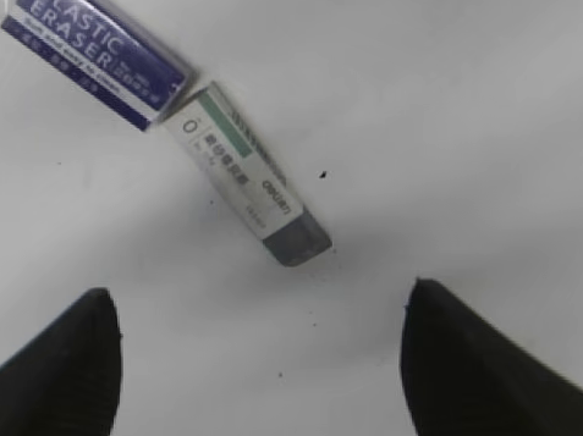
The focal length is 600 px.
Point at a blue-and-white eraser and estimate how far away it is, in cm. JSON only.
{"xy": [39, 3], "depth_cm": 14.9}
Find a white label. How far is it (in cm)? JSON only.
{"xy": [202, 126], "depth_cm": 17.3}
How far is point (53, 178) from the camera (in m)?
0.18
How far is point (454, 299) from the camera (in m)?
0.11
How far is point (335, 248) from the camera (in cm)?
19.4
